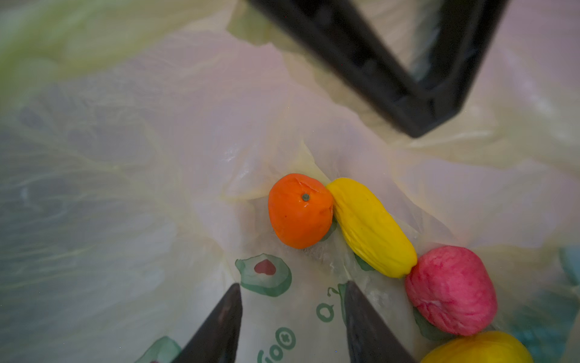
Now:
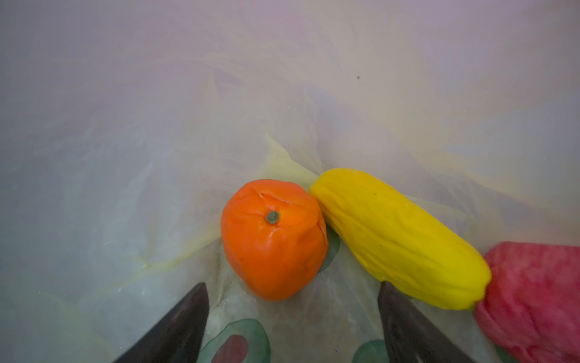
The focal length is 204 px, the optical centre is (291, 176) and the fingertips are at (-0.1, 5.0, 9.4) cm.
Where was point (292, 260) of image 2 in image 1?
[313, 224]
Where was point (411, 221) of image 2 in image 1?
[383, 220]
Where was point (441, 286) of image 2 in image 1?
[388, 258]
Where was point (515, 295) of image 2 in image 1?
[424, 270]
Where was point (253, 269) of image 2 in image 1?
[291, 223]
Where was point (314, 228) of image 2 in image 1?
[328, 209]
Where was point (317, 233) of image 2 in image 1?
[328, 213]
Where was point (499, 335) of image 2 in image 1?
[414, 295]
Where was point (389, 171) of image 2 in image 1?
[381, 190]
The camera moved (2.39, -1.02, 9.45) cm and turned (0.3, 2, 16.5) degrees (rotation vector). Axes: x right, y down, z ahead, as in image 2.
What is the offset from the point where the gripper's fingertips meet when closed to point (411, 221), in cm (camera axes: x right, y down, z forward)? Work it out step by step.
Same point in image 1: (383, 220)
Lens distortion: small
With the camera's turn undone = (383, 220) rotated by (-0.3, -2, -16.5) degrees = (383, 194)
Disparity in x = 383 - 411 = -28 px
Pixels from centre = 383 - 291 = 92 px
Depth = (focal length * move right - pixels from centre * move ahead) / disparity = (204 * 2.39 - 92 * 9.45) / (-28) = (487.56 - 869.4) / (-28) = -381.84 / (-28) = 13.6 cm
Right of the camera: about 8.0 cm
Down from the camera: about 2.8 cm
Offset = (right, down, depth) - fingertips = (8.0, 2.8, 13.6) - (-0.1, 5.0, 9.4) = (8.1, -2.2, 4.2) cm
If I closed now, would that point be between the fingertips? no
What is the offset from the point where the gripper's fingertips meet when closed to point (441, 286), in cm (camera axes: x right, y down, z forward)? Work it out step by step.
Same point in image 1: (388, 258)
Lens distortion: small
With the camera's turn undone = (388, 258) rotated by (-0.3, -2, -16.5) degrees = (399, 228)
Disparity in y = 228 - 286 = -58 px
Pixels from centre = 228 - 176 = 52 px
Depth = (focal length * move down - pixels from centre * move ahead) / disparity = (204 * (-1.02) - 52 * 9.45) / (-58) = (-208.08 - 491.4) / (-58) = -699.48 / (-58) = 12.1 cm
Right of the camera: about 8.9 cm
Down from the camera: about 6.1 cm
Offset = (right, down, depth) - fingertips = (8.9, 6.1, 12.1) - (-0.1, 5.0, 9.4) = (9.0, 1.1, 2.7) cm
If I closed now, would that point be between the fingertips? no
